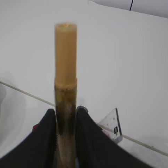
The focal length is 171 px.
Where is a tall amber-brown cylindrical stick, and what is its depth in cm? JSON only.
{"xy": [65, 52], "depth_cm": 9.2}
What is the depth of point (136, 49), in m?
0.49
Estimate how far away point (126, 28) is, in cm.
58.8
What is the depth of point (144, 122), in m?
0.31
